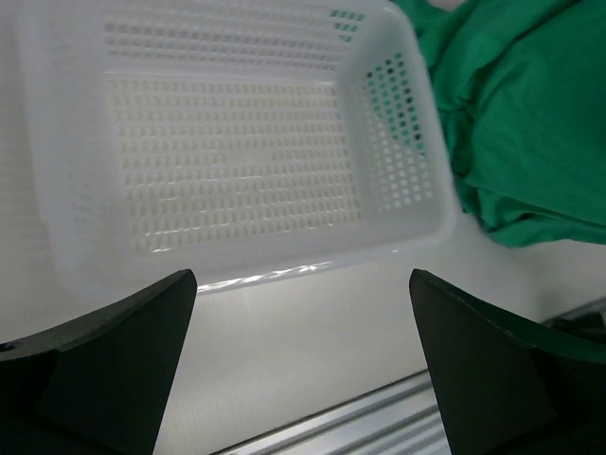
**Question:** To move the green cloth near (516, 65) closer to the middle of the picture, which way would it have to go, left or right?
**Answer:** left

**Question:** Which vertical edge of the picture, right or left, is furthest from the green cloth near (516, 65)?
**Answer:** left

